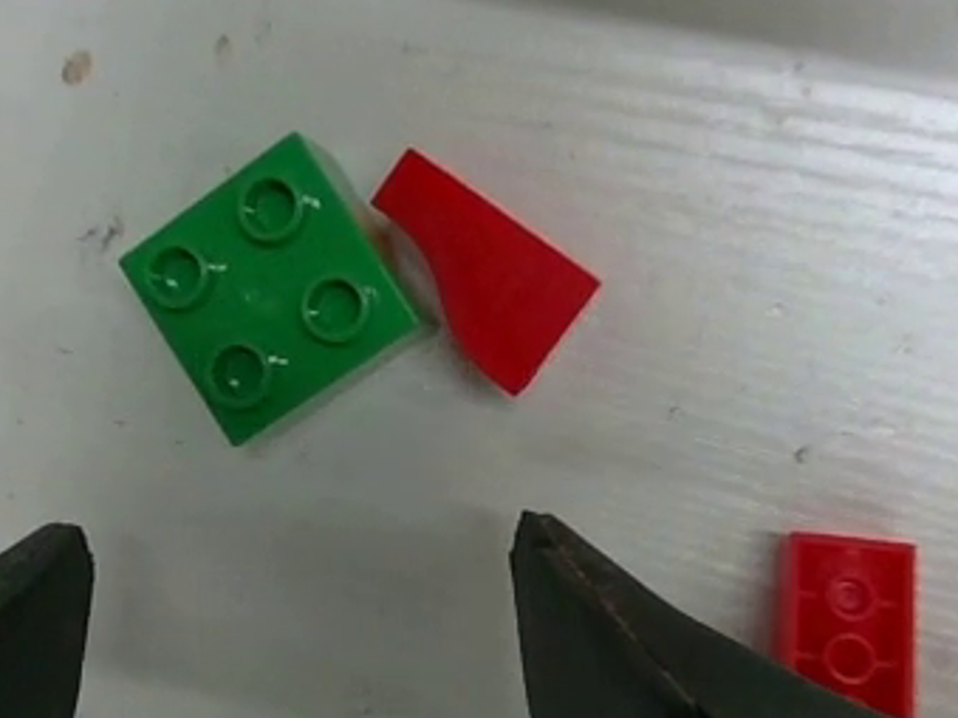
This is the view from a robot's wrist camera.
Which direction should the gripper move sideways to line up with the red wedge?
Right.

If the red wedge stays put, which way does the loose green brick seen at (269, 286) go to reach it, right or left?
Right.

